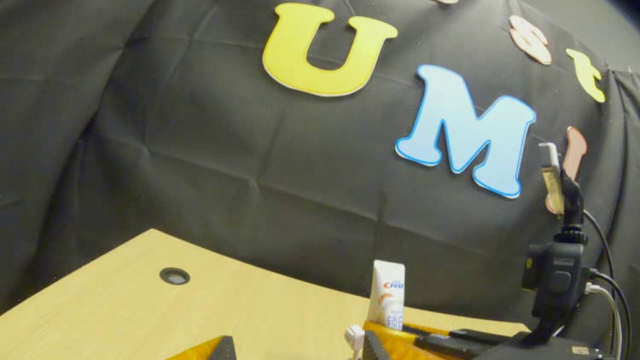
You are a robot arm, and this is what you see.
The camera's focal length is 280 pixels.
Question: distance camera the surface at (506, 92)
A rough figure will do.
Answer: Approximately 68cm.

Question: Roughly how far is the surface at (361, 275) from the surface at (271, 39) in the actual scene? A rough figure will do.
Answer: About 77cm apart.

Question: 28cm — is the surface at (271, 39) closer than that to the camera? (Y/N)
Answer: N

